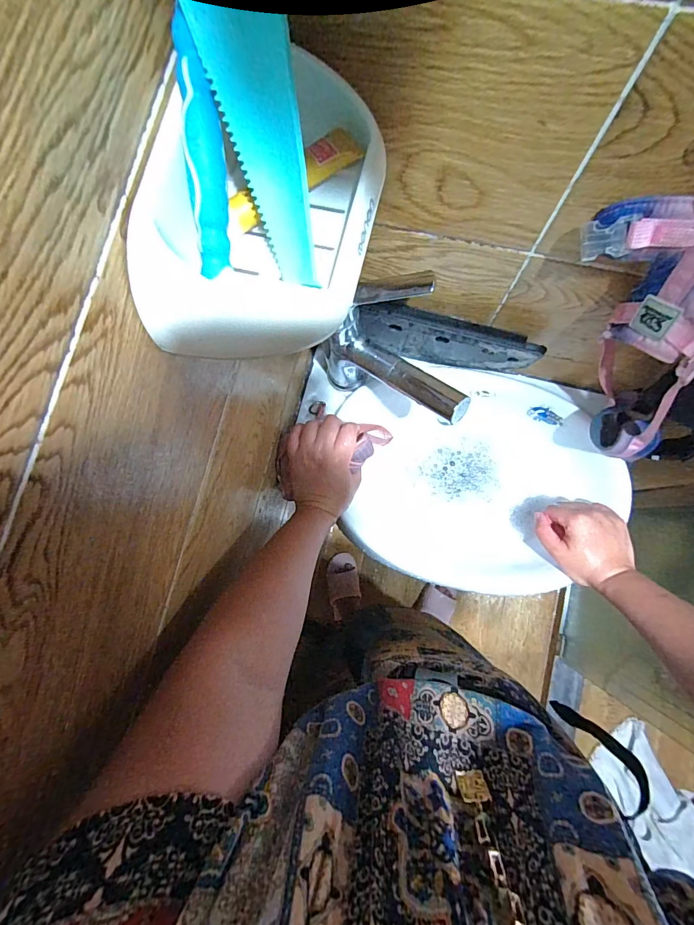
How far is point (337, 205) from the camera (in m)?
0.166
